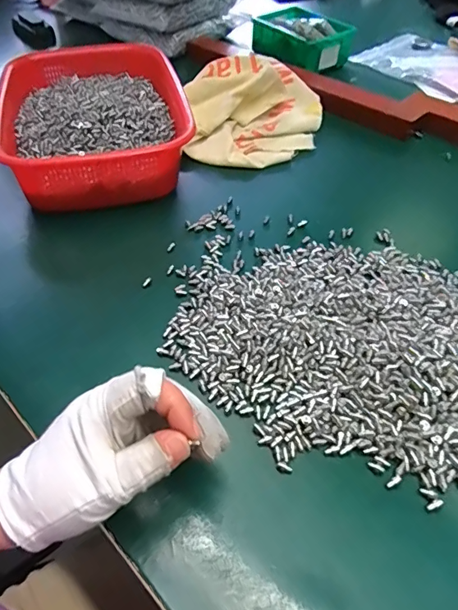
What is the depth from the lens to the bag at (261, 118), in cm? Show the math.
Edges: (190, 106), (322, 106)
Actual size parallel to the image plane: about 16.9 cm
Size in the image = 322 - 190 = 132 px
Focal length: about 450 px
Depth = focal length * actual size / size in the image = 450 * 16.9 / 132 = 57.6 cm
